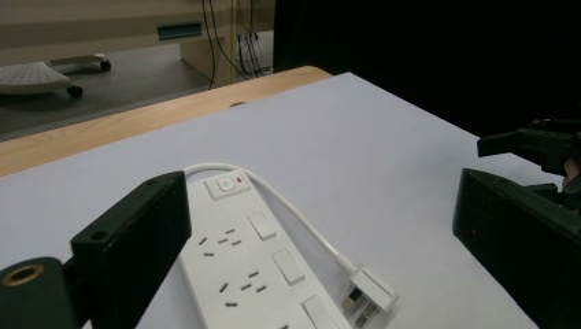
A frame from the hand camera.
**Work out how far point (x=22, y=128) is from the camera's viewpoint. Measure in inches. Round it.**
About 50 inches.

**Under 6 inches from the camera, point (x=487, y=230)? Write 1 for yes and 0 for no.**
1

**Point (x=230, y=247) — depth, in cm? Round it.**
About 24 centimetres.

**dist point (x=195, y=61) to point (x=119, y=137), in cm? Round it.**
About 164 centimetres.

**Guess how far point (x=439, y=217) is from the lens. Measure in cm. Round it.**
About 33 centimetres.

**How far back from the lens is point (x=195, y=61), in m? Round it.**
About 1.86 metres.

